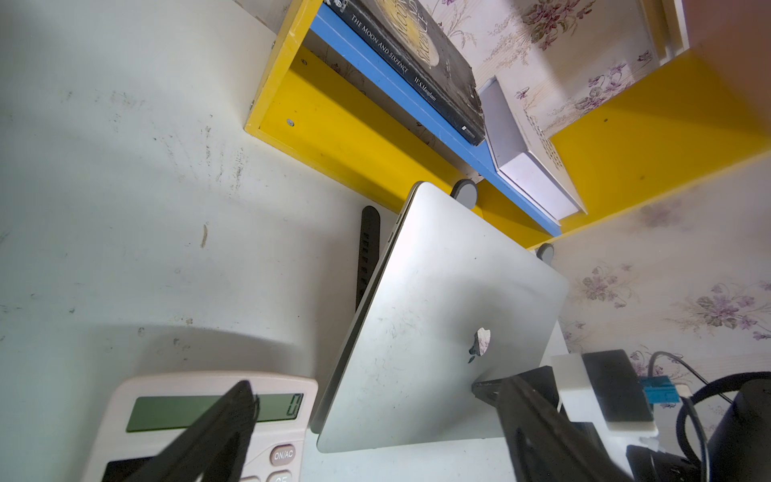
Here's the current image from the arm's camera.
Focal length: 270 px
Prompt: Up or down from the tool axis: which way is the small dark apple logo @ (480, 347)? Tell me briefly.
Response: It's down.

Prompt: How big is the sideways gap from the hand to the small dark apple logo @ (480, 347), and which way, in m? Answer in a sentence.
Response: The lateral shift required before the jaws line up with the small dark apple logo @ (480, 347) is 0.103 m to the right.

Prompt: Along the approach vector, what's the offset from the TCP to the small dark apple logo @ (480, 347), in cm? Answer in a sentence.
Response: Counting only the direction the gripper points, the small dark apple logo @ (480, 347) is ahead of the jaw tips by 14.0 cm.

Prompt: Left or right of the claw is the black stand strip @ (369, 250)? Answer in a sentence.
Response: Aligning the TCP with the black stand strip @ (369, 250) requires a shift to the left.

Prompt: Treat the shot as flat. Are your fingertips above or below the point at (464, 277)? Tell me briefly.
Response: The fingertips appear below the point at (464, 277) in the shot.

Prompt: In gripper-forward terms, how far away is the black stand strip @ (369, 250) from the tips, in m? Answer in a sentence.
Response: The remaining forward travel before the fingers are even with the black stand strip @ (369, 250) is 0.243 m.

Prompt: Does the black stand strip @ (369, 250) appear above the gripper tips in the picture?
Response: Yes.

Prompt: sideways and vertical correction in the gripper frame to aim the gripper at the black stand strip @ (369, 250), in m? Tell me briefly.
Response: Move 0.015 m to the left and 0.084 m down.

